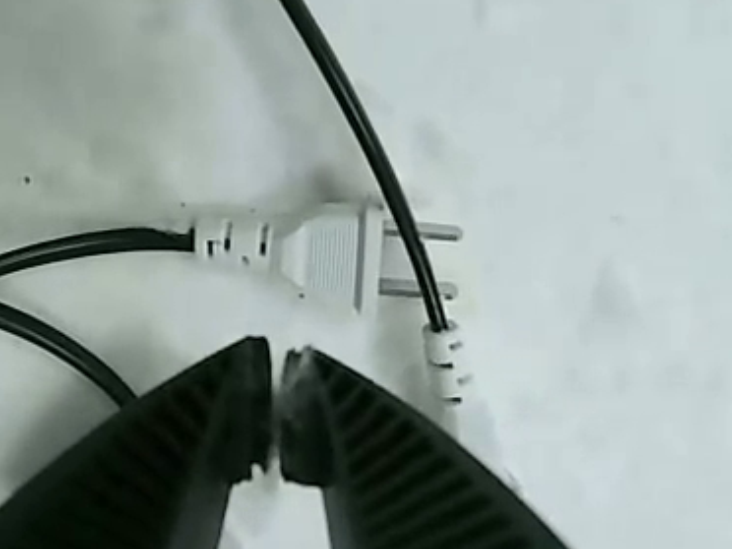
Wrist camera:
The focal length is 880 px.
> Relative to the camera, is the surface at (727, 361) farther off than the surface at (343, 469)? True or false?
true
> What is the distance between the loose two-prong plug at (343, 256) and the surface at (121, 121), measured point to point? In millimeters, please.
roughly 52mm
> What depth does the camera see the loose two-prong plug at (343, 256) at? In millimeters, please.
Somewhere near 176mm.
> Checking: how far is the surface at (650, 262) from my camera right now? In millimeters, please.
It's about 188mm away.
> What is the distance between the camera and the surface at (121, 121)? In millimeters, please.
Around 175mm.
